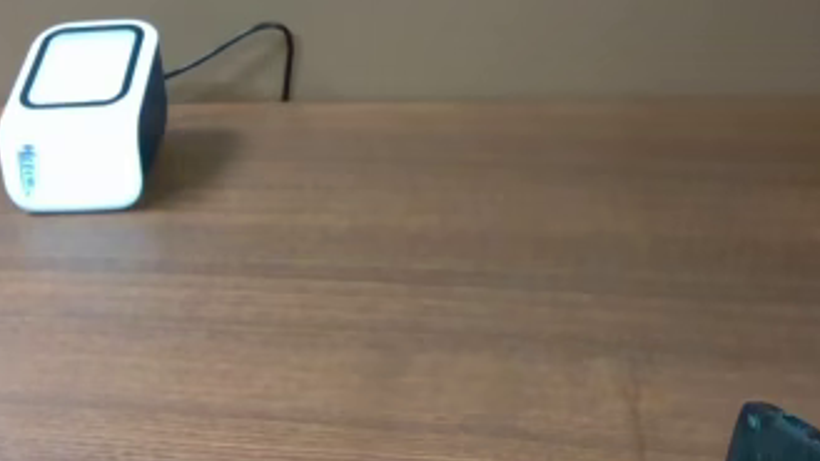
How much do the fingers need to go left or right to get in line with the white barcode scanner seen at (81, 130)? 156 millimetres to the left
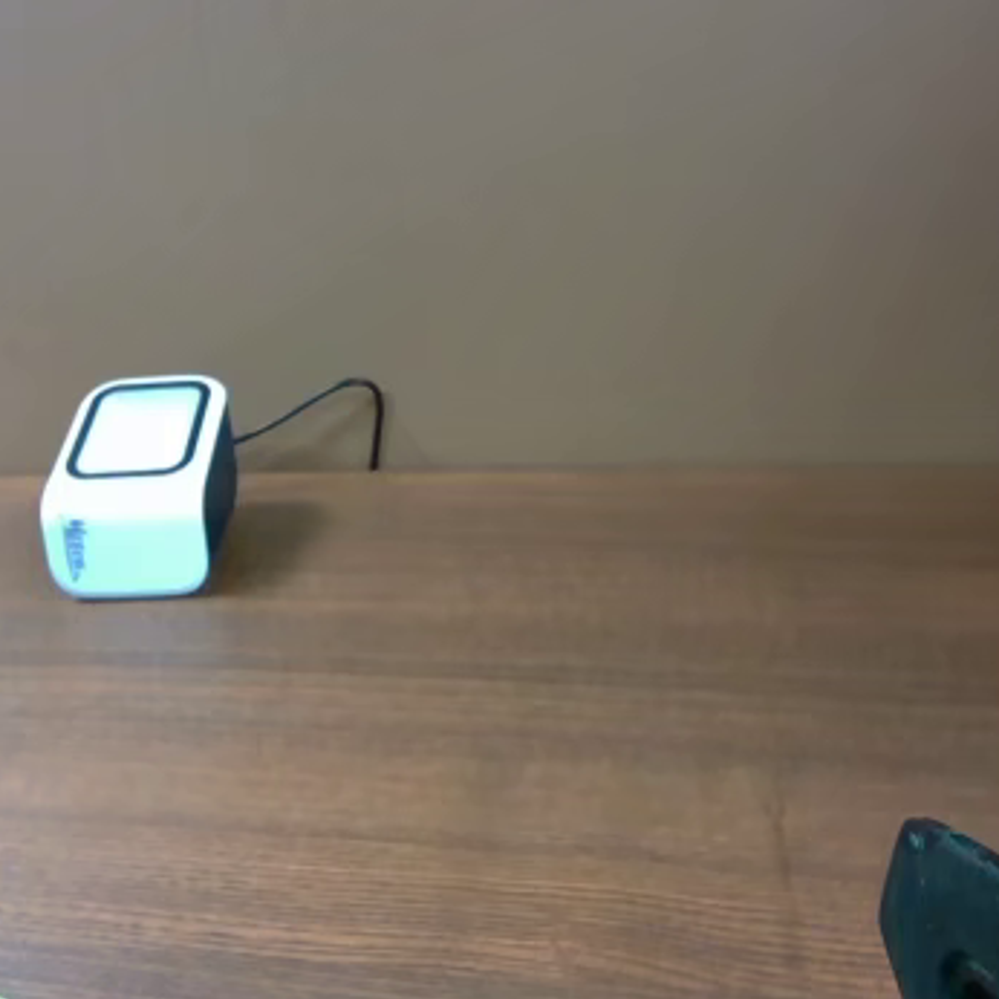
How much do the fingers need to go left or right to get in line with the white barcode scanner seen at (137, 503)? 156 millimetres to the left
